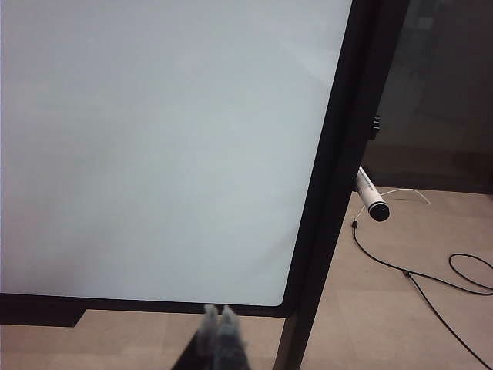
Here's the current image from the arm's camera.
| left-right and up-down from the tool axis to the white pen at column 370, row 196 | right by 106 millimetres, down by 83 millimetres |
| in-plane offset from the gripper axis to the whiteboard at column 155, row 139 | left by 78 millimetres, down by 43 millimetres |
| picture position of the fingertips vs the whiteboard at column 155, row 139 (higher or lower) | lower |
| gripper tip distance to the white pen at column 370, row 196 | 232 millimetres |
